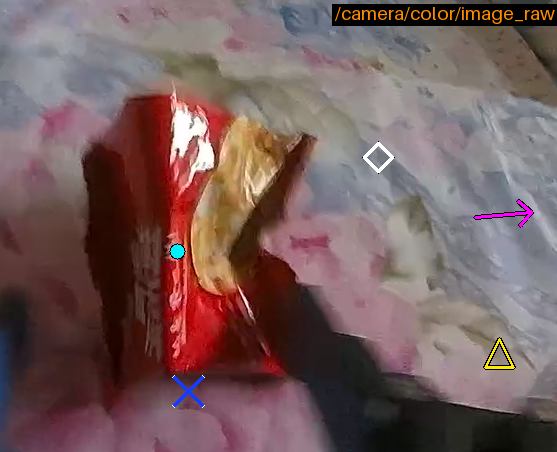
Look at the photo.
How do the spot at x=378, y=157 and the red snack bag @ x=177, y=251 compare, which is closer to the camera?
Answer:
red snack bag @ x=177, y=251
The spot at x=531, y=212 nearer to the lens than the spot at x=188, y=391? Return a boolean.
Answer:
false
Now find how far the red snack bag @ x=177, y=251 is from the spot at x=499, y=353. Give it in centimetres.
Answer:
13.0
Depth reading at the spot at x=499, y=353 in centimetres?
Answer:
16.1
